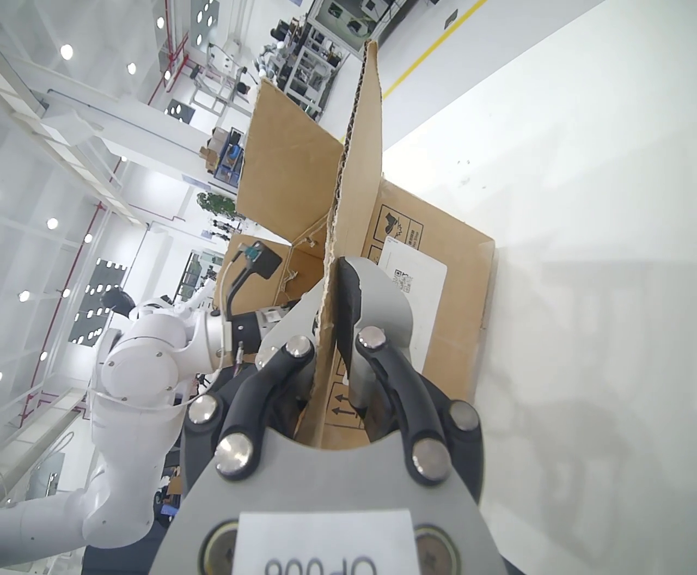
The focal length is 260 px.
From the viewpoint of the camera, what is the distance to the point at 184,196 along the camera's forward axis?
7021mm

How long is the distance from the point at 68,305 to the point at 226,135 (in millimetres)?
5865

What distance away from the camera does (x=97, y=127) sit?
4.857 m

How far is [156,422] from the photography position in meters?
0.295

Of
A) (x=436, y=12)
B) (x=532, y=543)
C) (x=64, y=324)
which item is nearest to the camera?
(x=532, y=543)

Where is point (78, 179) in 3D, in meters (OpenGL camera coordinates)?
(-5.806, 2.179, -5.530)

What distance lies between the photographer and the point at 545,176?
272 mm

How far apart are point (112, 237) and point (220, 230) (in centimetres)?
286.3

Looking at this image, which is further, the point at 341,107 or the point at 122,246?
the point at 122,246

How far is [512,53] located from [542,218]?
151.6cm

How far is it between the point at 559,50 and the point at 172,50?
8.765 metres

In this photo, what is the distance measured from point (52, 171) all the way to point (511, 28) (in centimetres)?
781.6

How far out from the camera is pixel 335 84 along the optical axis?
4572 mm

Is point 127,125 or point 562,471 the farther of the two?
point 127,125

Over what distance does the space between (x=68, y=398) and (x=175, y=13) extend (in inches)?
375.41

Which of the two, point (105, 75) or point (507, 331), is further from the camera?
point (105, 75)

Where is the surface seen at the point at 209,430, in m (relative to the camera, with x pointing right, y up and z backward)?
(-0.032, -0.038, -0.063)

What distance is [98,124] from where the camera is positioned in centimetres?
485.6

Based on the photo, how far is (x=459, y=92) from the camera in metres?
1.435

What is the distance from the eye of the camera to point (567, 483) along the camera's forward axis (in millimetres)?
179

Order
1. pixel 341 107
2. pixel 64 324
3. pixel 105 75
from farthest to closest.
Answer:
pixel 64 324 > pixel 105 75 > pixel 341 107

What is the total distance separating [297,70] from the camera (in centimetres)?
457.7

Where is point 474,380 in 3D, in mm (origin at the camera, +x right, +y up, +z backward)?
(148, -113, -275)
